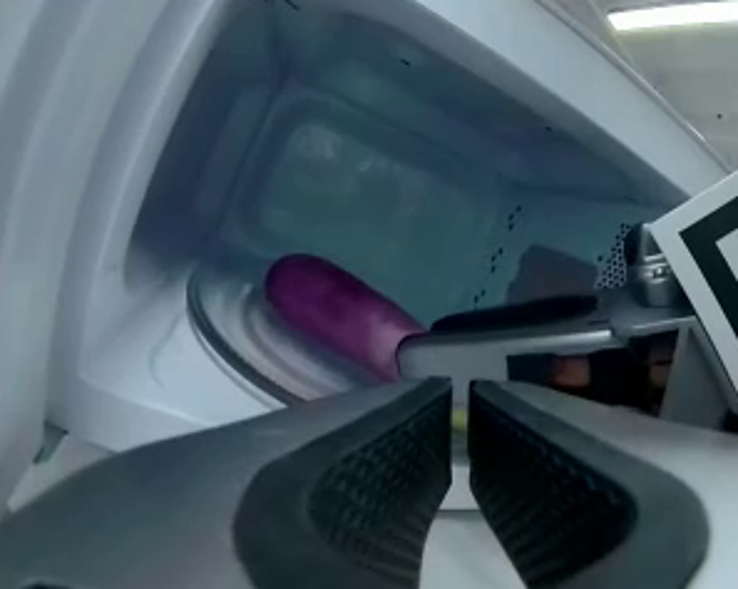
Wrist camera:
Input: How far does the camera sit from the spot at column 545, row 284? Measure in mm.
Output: About 311 millimeters.
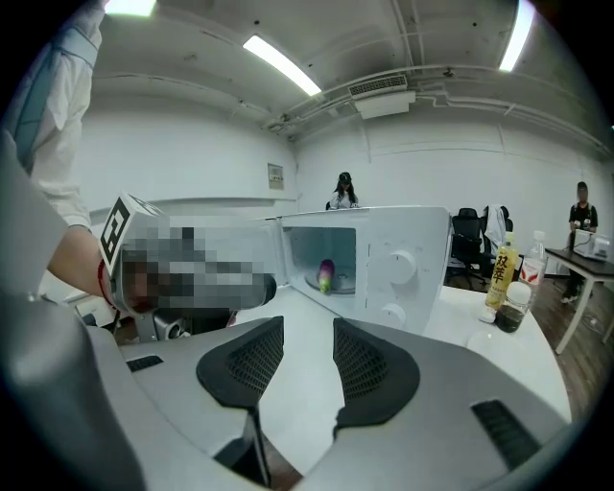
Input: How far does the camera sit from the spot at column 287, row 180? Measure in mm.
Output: About 3116 millimeters.
